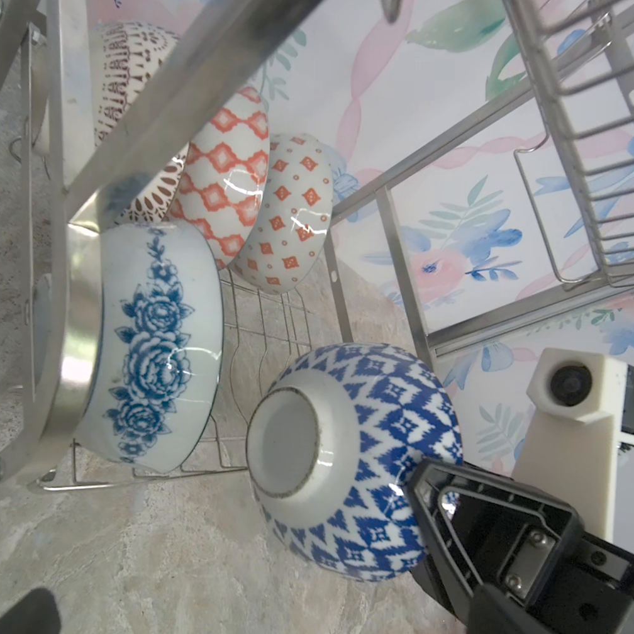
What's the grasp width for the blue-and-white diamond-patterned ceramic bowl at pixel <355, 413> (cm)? 7.6 centimetres
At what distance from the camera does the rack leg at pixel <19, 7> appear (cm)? 22.0 centimetres
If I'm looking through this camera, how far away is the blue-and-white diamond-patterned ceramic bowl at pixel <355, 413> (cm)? 18.1 centimetres
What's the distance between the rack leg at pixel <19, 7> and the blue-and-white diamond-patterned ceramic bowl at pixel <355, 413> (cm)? 25.8 centimetres
